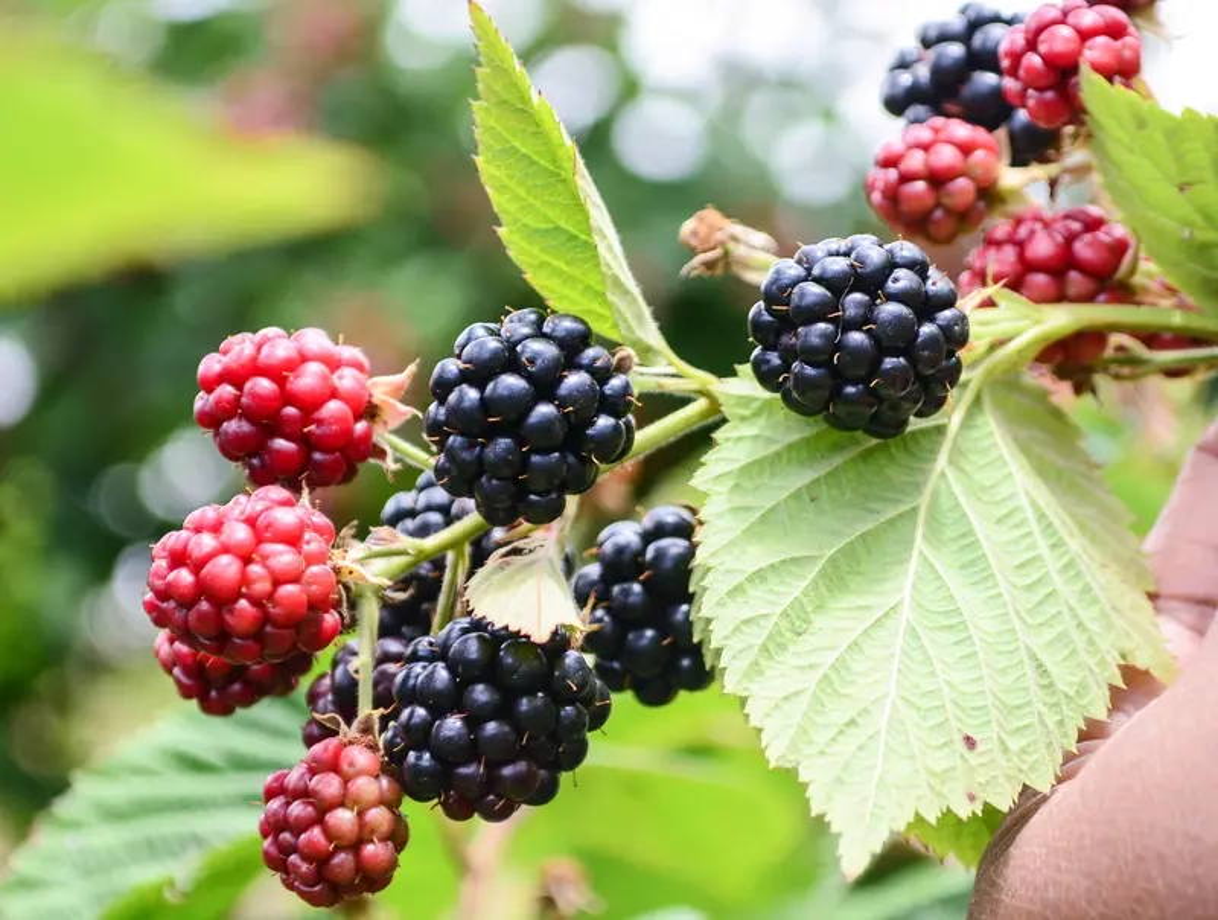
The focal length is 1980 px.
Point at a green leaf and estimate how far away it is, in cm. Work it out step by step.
Location: (918, 599)
Endpoints: (704, 512), (1165, 672)
Apparent size = √((1165 − 704)² + (672 − 512)²) = 488 px
Real size ≈ 5.4 cm
Depth = focal length × real size / apparent size = 1980 × 5.4 / 488 = 21.9 cm
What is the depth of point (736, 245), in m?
0.240
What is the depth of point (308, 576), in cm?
20.5
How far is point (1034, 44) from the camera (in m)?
0.236
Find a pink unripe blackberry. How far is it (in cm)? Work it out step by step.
Location: (247, 579)
Endpoints: (148, 588), (334, 571)
Apparent size = √((334 − 148)² + (588 − 571)²) = 187 px
Real size ≈ 1.9 cm
Depth = focal length × real size / apparent size = 1980 × 1.9 / 187 = 20.1 cm
